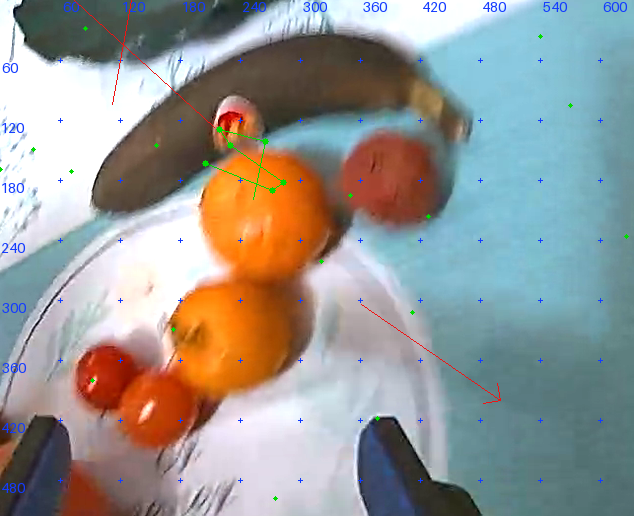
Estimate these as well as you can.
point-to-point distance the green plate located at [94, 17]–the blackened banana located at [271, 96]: 0.165 meters
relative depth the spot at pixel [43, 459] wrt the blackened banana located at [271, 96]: -0.123 meters
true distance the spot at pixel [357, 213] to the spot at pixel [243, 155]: 0.046 meters
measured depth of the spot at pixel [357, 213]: 0.216 meters
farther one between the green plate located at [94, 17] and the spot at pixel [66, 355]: the green plate located at [94, 17]
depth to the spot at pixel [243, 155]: 0.202 meters
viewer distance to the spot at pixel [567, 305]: 0.177 meters
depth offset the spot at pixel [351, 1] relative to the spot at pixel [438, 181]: 0.061 meters
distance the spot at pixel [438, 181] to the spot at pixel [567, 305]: 0.057 meters
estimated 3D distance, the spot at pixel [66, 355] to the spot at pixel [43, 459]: 0.161 meters
